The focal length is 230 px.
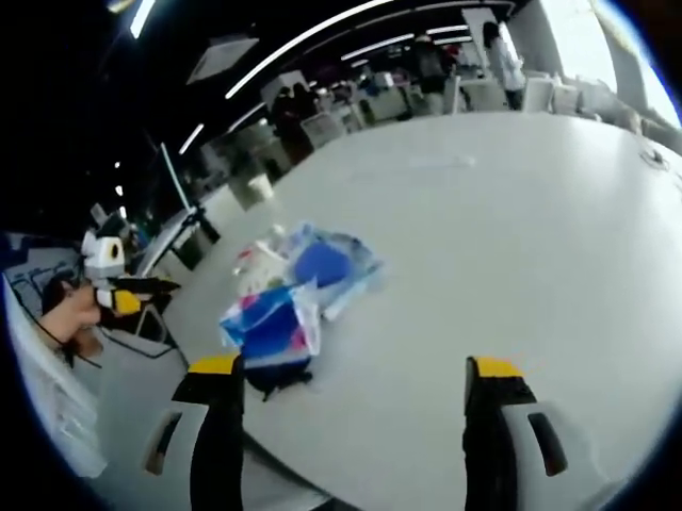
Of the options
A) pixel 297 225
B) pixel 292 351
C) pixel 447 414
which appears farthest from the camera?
pixel 297 225

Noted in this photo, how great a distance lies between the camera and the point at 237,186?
4417 mm

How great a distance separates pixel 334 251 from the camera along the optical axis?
0.349 metres

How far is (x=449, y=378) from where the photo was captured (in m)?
0.167

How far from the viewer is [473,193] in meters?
0.337

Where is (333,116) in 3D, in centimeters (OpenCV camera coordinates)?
(-23.2, -179.2, 241.1)

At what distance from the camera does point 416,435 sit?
0.460 feet

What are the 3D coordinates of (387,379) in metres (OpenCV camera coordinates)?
(0.034, 0.113, 0.190)

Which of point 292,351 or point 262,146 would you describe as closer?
point 292,351

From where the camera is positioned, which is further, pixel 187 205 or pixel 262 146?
pixel 262 146

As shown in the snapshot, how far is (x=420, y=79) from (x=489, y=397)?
112.63 inches

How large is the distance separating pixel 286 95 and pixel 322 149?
2.542m

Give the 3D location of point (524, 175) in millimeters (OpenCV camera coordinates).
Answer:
(333, -163, 316)

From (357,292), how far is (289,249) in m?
0.194

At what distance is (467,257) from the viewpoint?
0.831ft

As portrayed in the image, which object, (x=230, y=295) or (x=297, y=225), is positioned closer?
(x=230, y=295)

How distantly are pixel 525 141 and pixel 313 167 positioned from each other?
743mm

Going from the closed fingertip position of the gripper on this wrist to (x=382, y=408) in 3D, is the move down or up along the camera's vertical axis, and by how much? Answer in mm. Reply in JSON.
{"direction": "down", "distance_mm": 79}

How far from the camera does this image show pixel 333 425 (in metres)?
0.172

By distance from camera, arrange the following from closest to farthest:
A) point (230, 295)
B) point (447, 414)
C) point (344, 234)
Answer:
point (447, 414) → point (344, 234) → point (230, 295)

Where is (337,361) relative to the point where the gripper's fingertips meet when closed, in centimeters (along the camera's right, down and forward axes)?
(-2.7, 5.4, 9.6)

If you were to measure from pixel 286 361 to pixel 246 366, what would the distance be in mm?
66

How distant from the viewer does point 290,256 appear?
1.295 feet

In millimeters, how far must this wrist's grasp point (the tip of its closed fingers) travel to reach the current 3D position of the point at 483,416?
79

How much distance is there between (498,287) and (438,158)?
1.299 ft

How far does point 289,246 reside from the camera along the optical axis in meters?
0.403

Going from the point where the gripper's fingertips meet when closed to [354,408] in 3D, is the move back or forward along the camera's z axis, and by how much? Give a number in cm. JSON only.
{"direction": "forward", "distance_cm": 5.1}
